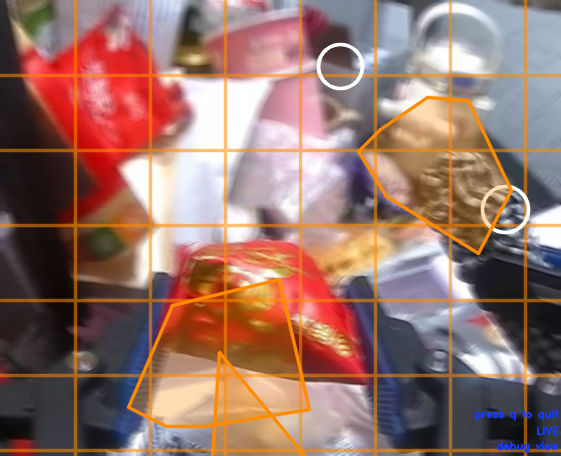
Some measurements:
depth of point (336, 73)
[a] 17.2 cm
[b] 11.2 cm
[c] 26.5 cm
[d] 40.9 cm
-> [d]
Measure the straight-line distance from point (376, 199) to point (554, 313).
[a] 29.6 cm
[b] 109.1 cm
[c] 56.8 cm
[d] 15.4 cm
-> [a]
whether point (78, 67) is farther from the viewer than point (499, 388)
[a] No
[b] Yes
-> [b]
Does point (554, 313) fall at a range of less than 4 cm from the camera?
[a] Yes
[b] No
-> [b]
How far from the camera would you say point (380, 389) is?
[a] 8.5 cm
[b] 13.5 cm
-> [a]
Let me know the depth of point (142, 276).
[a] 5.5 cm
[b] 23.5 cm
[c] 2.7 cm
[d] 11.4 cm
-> [b]
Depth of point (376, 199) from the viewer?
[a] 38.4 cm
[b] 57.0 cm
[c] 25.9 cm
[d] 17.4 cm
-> [a]
